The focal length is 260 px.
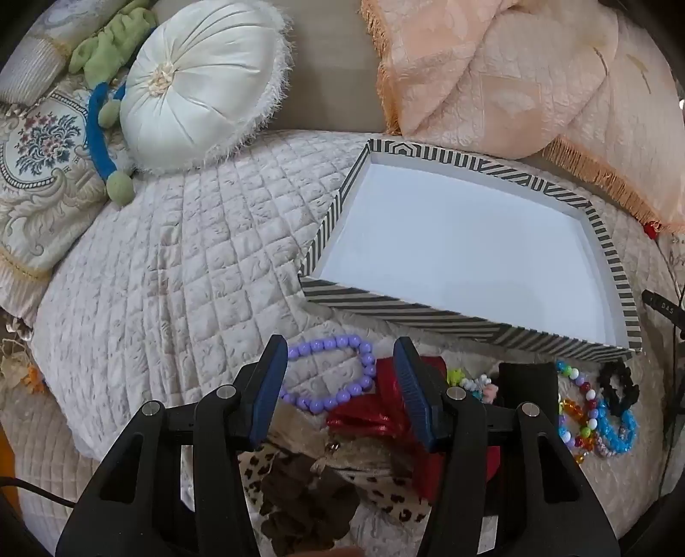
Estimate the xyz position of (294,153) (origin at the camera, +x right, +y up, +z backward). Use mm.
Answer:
(-68, 195, -369)

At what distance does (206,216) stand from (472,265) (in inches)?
11.91

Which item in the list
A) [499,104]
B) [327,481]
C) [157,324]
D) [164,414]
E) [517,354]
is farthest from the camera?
[499,104]

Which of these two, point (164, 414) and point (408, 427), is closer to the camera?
point (164, 414)

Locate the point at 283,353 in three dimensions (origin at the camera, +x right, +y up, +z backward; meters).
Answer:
(-0.024, -0.032, -0.111)

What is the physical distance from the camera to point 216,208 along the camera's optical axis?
300 mm

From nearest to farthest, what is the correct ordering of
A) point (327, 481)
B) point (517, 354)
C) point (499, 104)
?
point (327, 481) < point (517, 354) < point (499, 104)

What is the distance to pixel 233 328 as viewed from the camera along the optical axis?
0.657 ft

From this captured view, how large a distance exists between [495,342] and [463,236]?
115 millimetres

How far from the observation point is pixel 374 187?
29.1 cm

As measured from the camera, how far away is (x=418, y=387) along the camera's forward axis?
0.082 metres

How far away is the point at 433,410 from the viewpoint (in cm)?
7.1

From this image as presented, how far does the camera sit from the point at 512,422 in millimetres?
64

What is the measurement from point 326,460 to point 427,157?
328 mm

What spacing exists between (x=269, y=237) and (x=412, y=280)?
0.485 ft

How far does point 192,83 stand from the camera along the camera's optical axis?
0.910 ft

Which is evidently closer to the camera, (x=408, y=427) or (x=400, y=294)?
(x=408, y=427)

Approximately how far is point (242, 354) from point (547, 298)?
27.2 cm

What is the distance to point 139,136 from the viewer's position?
32.4 cm

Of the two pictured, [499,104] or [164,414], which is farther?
[499,104]

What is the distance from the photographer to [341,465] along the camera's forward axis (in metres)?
0.112

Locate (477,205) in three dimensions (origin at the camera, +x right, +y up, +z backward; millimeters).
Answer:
(160, 88, -268)

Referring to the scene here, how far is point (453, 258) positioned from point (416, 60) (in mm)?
295
